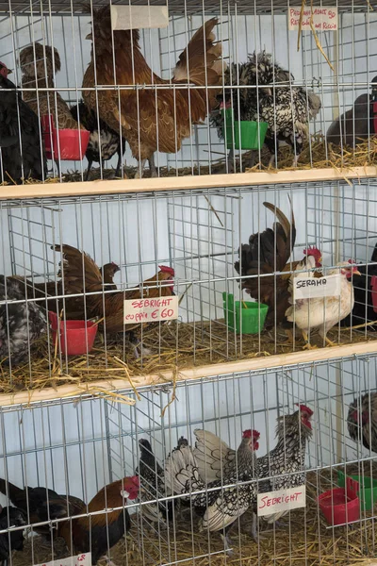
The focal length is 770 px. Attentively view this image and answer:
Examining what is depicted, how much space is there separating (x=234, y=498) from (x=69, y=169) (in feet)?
3.61

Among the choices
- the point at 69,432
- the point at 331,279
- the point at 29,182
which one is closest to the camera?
the point at 29,182

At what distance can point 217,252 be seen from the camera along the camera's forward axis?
8.91 feet

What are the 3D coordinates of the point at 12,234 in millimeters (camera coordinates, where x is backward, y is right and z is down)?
(-2373, -540, -149)

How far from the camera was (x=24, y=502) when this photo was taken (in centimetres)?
218

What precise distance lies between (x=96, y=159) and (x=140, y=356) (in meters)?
0.56

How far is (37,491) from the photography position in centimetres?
219

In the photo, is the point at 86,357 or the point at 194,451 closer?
the point at 86,357

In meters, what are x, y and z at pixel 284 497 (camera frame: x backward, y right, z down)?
(-2.20, 0.27, 0.61)

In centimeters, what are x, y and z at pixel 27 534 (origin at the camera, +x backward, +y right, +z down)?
(-236, -49, 77)

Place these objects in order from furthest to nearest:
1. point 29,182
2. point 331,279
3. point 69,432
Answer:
point 69,432 → point 331,279 → point 29,182

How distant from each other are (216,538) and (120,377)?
29.2 inches

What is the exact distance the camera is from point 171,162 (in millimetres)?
2564

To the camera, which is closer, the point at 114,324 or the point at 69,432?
the point at 114,324

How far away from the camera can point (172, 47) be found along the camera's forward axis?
8.21 feet

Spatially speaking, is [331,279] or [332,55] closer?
[331,279]

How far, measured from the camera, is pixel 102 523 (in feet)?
6.98

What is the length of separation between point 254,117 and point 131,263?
2.11ft

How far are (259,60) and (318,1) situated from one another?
1.34 feet

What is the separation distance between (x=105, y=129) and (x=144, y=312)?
53 cm

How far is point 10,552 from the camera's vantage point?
78.3 inches

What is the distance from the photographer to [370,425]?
8.56 ft

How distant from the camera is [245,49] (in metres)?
2.59
